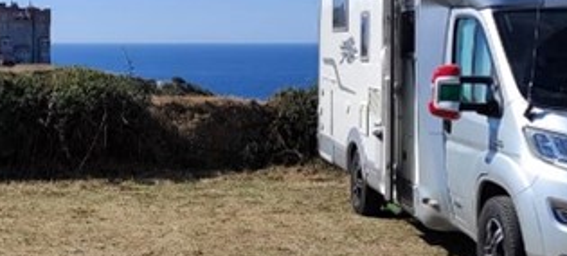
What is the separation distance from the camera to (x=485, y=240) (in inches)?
275

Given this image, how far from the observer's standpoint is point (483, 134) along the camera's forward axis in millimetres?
6960

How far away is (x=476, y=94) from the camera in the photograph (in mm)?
7122

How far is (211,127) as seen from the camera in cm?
1431

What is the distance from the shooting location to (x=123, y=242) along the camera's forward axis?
9024 mm

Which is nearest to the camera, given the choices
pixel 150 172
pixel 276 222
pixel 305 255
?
pixel 305 255

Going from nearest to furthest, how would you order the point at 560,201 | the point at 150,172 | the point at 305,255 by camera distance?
the point at 560,201 → the point at 305,255 → the point at 150,172

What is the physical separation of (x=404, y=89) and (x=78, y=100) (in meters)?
6.25

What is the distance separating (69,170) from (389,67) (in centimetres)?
623

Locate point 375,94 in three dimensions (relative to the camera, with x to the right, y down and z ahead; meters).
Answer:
(0.82, -0.30, 9.15)

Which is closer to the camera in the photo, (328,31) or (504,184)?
(504,184)

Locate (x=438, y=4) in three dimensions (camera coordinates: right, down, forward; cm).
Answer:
(118, -95, 781)

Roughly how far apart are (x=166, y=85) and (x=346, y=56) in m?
7.99

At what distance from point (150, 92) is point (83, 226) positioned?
5218mm

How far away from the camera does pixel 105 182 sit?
1302 cm

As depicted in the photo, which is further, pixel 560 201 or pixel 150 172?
pixel 150 172

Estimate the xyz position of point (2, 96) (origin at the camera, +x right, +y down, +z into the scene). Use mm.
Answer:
(-3833, -421, 13430)

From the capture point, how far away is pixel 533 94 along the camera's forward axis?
6.59 m

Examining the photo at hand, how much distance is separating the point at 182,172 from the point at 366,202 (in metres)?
4.11

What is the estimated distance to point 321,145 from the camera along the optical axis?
470 inches

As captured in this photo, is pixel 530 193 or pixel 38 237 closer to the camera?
pixel 530 193

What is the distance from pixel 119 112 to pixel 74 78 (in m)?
0.93

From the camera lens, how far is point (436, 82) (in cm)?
682
